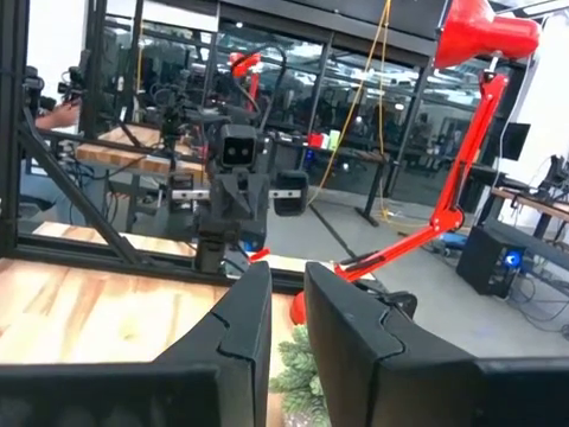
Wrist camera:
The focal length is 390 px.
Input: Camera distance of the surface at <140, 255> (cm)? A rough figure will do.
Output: 70 cm
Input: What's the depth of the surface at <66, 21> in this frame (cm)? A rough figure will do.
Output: 323 cm
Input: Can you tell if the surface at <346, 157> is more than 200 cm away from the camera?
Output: yes
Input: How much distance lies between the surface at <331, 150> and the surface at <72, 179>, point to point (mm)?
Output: 4166 mm
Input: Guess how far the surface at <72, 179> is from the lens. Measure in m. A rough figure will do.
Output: 0.63 m
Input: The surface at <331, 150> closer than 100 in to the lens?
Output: no
